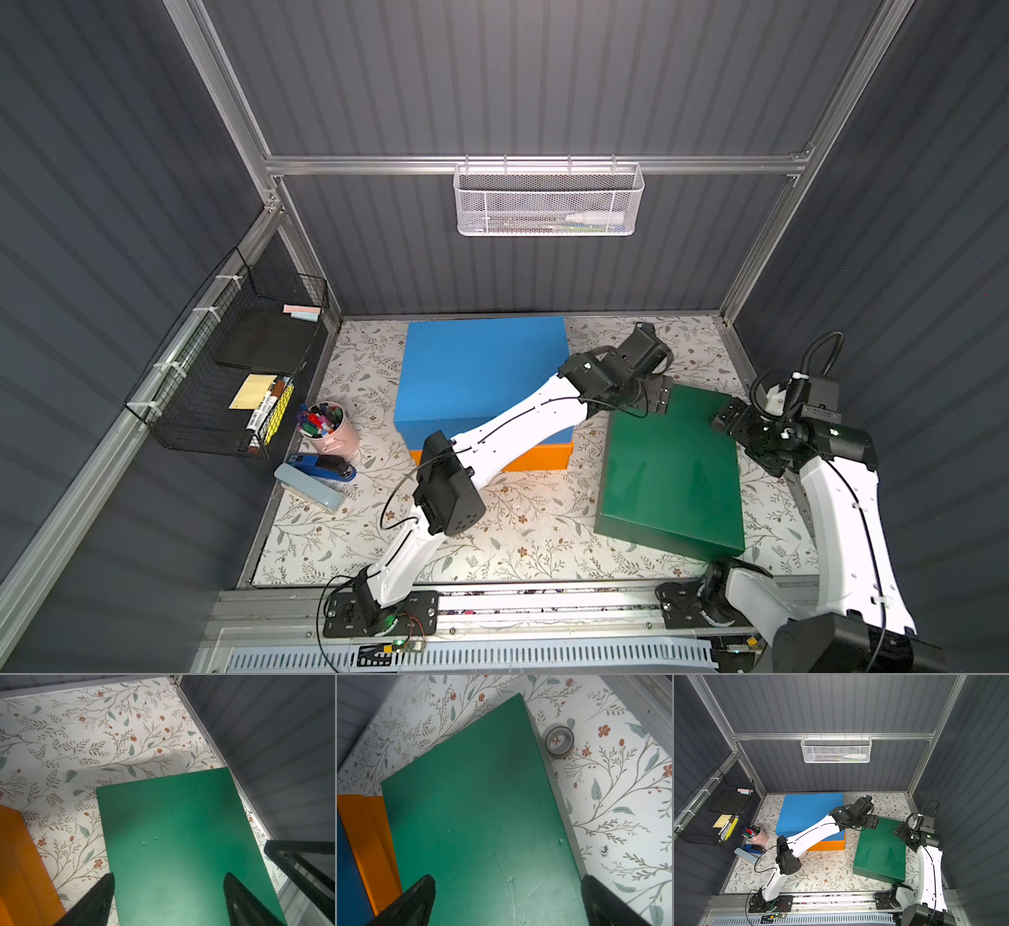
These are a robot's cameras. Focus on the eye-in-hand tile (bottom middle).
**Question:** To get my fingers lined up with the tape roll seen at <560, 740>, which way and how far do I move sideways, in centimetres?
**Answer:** About 8.1 cm right, I think.

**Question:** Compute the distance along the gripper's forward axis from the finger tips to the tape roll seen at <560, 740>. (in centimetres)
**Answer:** Roughly 20.6 cm ahead of the tips.

